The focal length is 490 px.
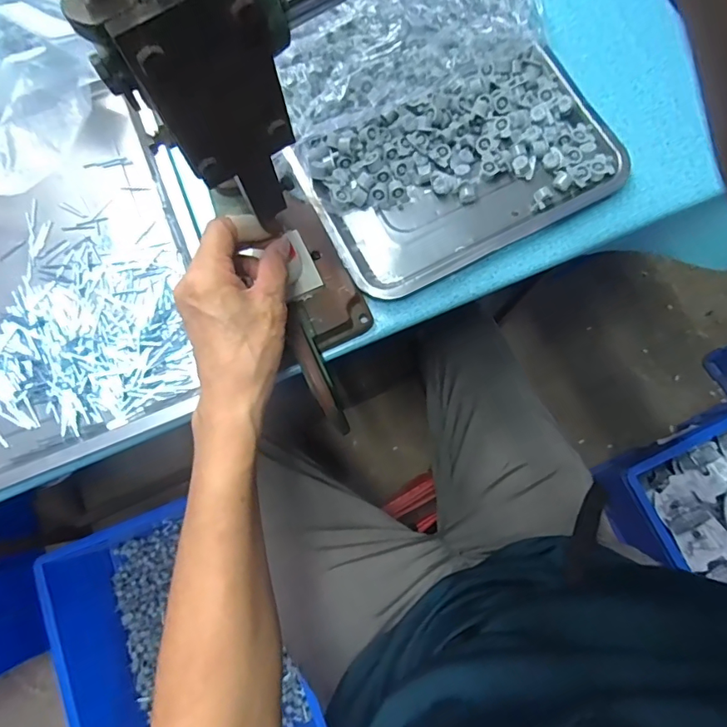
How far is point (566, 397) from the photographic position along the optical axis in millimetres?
1156

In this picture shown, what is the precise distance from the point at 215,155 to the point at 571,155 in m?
0.358

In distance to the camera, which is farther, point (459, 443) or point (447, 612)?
point (459, 443)

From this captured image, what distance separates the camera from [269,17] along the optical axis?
0.701ft

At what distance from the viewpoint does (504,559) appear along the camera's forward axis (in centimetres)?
48.6

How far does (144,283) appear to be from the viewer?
18.09 inches

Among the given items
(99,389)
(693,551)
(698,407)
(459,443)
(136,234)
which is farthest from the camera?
(698,407)

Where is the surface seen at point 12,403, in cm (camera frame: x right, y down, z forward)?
(-31.1, 3.5, 43.0)

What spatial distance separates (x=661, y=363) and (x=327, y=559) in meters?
1.050

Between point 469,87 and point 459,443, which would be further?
point 459,443

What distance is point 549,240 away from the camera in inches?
17.91

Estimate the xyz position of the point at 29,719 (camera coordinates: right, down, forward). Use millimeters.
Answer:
(-684, 731, 995)

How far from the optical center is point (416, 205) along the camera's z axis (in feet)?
1.545

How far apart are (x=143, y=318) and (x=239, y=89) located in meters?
0.284

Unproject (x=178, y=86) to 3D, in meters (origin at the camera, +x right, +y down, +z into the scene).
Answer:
(-0.076, -0.114, 0.200)

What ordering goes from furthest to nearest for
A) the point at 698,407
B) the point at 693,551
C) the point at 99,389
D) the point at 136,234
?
1. the point at 698,407
2. the point at 693,551
3. the point at 136,234
4. the point at 99,389

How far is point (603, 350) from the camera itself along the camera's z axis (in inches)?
45.26

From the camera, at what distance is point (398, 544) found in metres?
0.545

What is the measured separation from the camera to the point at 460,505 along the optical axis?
1.903ft

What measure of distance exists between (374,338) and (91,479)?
0.965 metres

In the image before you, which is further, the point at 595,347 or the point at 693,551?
the point at 595,347

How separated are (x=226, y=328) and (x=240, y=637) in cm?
19.3

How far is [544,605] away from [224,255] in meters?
0.347
